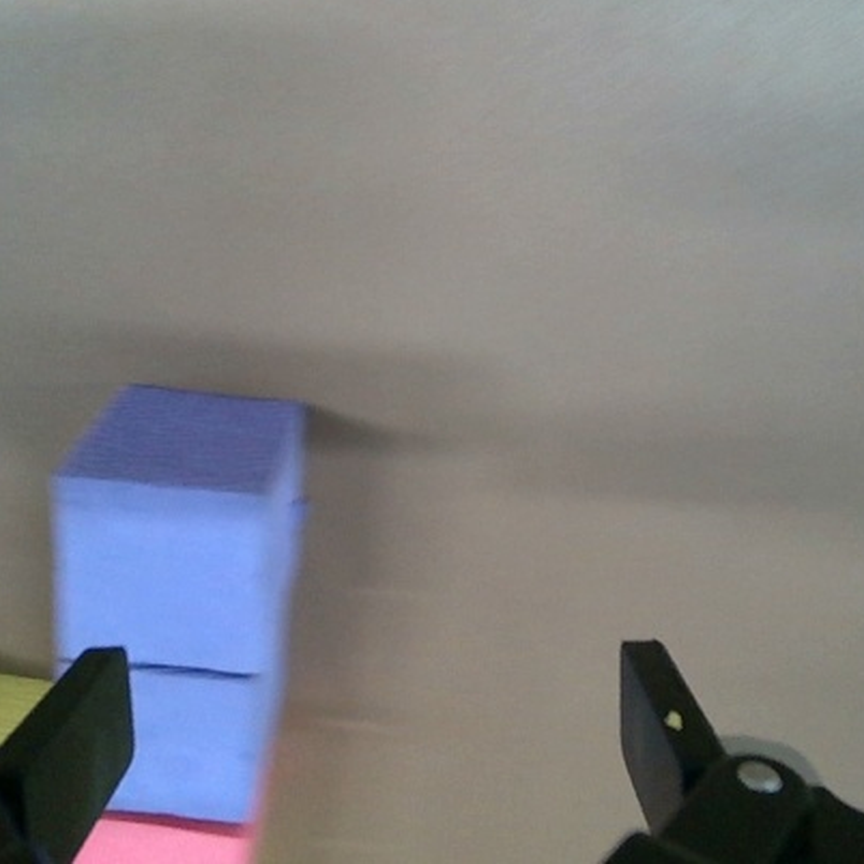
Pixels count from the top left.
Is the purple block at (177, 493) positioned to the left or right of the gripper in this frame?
Left, as far as I can tell.

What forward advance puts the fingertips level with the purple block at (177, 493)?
The purple block at (177, 493): 0.060 metres.

